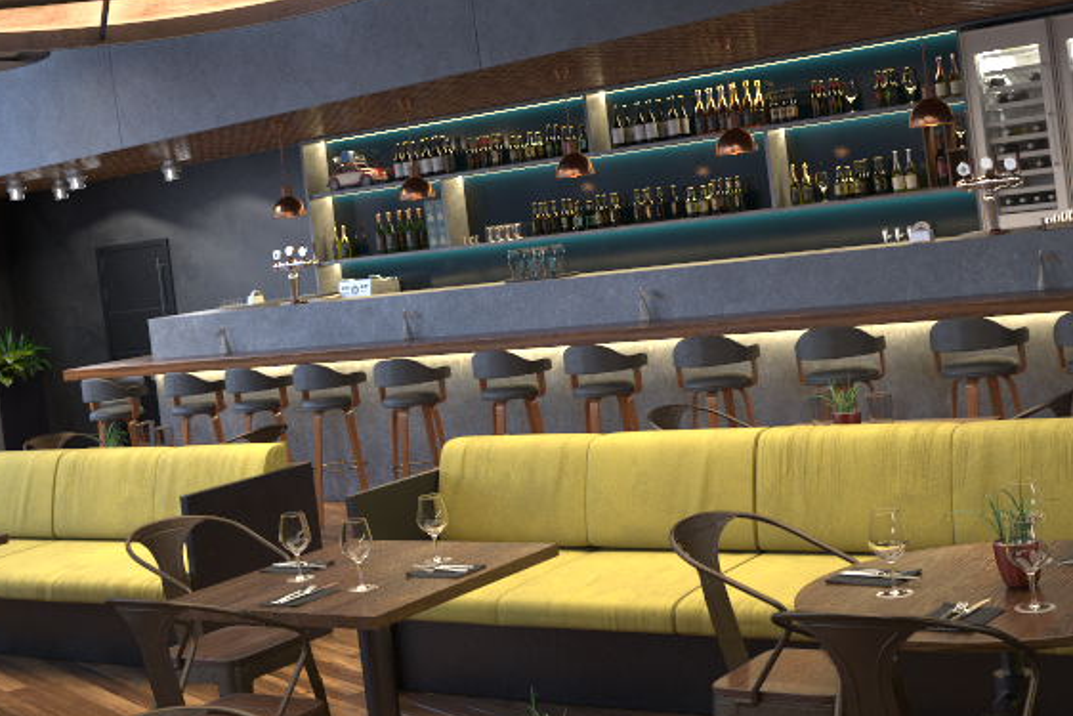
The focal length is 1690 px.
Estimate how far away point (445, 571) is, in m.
5.14
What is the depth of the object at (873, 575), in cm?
435.2
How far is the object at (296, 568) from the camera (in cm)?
548.6
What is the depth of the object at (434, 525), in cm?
532.3
